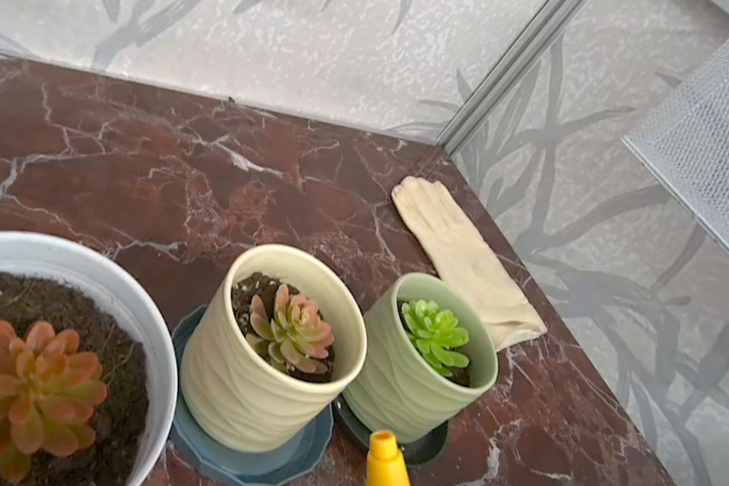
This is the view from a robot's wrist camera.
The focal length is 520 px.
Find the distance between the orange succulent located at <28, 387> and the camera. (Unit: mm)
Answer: 215 mm
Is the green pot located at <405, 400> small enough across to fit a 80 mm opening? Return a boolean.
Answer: false
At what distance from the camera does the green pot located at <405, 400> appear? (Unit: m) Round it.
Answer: 0.39 m
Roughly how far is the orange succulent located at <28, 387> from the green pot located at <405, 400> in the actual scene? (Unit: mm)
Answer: 267 mm
